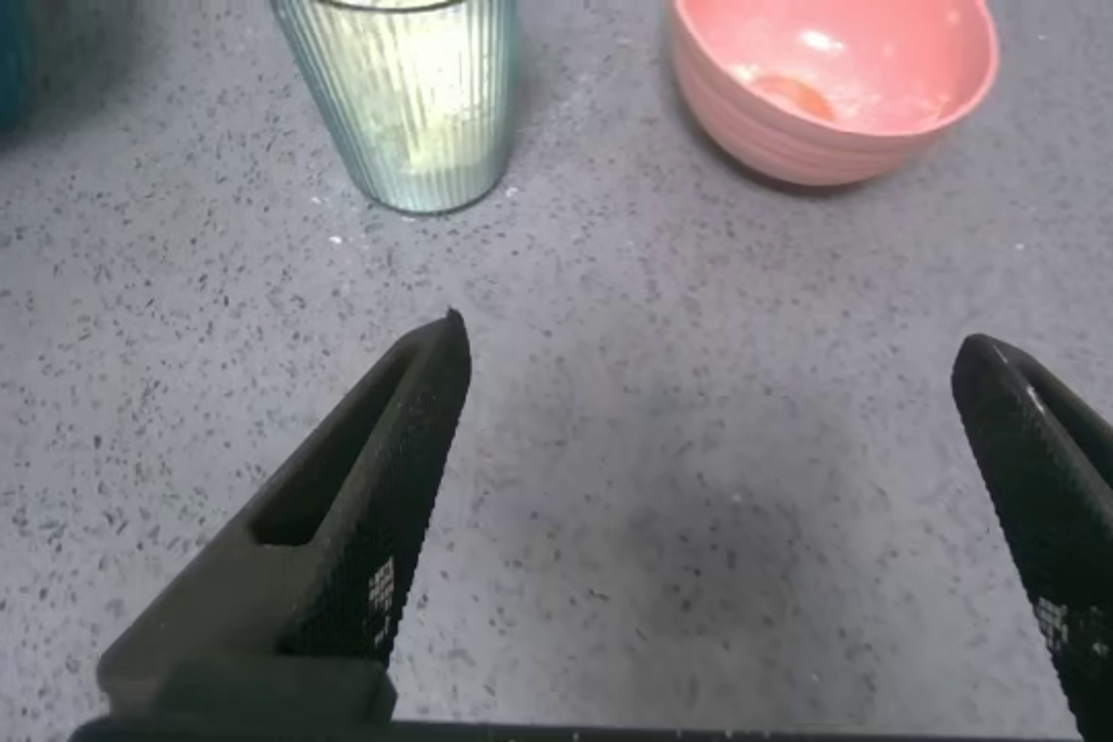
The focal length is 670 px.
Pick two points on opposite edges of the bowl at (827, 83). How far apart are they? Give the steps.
Physical span: about 12.8 cm
Edges: (683, 92), (986, 92)
Span in pixels = 986 - 683 = 303 px
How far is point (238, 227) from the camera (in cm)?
27.4
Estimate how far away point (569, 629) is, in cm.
23.6
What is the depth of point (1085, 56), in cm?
42.4
